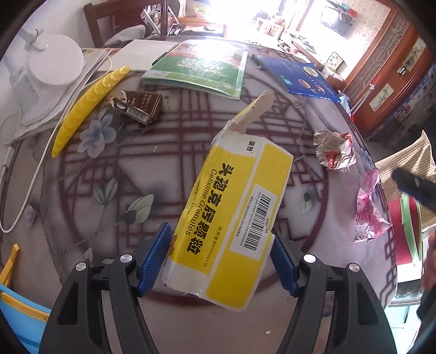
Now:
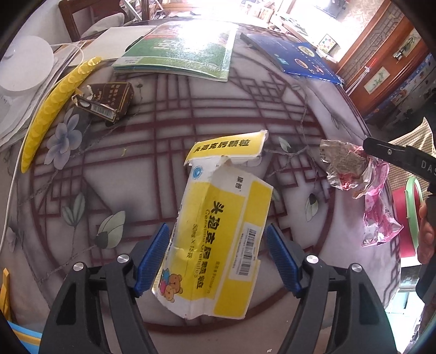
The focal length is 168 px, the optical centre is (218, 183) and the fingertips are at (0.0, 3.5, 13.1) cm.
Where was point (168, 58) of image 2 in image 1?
[190, 76]
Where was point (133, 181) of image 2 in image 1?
[162, 172]
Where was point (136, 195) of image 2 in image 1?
[164, 182]
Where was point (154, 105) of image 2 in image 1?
[180, 115]
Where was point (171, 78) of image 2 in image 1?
[193, 93]
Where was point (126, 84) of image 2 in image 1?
[158, 95]
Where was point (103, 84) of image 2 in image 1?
[137, 92]
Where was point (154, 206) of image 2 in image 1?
[179, 192]
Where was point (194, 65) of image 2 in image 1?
[212, 84]
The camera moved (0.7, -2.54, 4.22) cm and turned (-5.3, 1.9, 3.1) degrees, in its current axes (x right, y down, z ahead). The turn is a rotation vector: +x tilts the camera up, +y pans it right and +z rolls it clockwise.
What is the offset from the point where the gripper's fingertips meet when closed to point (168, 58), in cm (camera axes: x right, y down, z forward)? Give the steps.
Match in image 1: (190, 76)
Lens distortion: too large to triangulate
Depth ≈ 19.3 cm
Right of the camera ≈ -7.6 cm
Down from the camera ≈ -18.9 cm
Offset = (right, down, depth) − fingertips = (-7.6, -18.9, 19.3) − (0.0, 3.5, 13.1) = (-7.6, -22.4, 6.2) cm
Is that point where the fingertips would close? no
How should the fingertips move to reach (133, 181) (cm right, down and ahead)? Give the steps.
Match in image 1: (162, 172)
Lens distortion: small
With the camera's turn undone = (162, 172) rotated by (5.3, -1.9, -3.1) degrees = (154, 159)
Shift in y = 159 − 181 = -22 px
Pixels from centre = 159 − 183 = -24 px
Depth = (focal length × move down − pixels from centre × move ahead) / shift = (168 × (-2.54) − (-24) × 4.22) / (-22) = (-426.72 − (-101.28)) / (-22) = -325.44 / (-22) = 14.8 cm
Right of the camera ≈ -8.2 cm
Down from the camera ≈ -0.2 cm
Offset = (right, down, depth) − fingertips = (-8.2, -0.2, 14.8) − (0.0, 3.5, 13.1) = (-8.2, -3.7, 1.7) cm
Is that point where the fingertips would close? no
